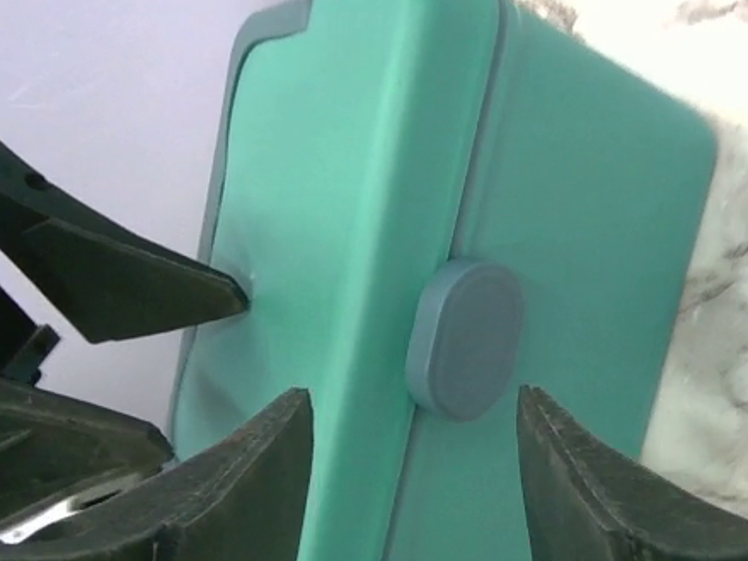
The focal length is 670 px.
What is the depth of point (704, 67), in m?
0.281
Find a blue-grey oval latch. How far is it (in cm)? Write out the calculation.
Location: (467, 324)
Edge pixels: (448, 417), (482, 262)
Size in pixels = √((482 - 448)² + (417 - 262)²) = 159 px
True size ≈ 4.5 cm
Distance = focal length · true size / size in pixels = 670 · 4.5 / 159 = 19.0 cm
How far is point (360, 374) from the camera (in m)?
0.187
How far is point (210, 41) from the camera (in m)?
0.632
